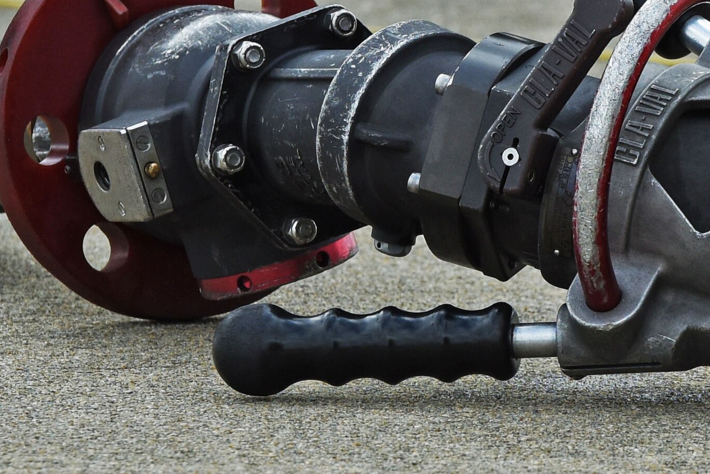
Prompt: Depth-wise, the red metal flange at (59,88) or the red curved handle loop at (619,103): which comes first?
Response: red curved handle loop

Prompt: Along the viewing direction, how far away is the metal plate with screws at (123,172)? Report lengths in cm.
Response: 94.7

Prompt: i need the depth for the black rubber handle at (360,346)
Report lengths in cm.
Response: 86.8

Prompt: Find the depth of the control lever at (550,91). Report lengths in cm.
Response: 84.2

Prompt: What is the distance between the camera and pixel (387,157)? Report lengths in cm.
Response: 90.7

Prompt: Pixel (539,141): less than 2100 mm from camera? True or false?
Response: True.

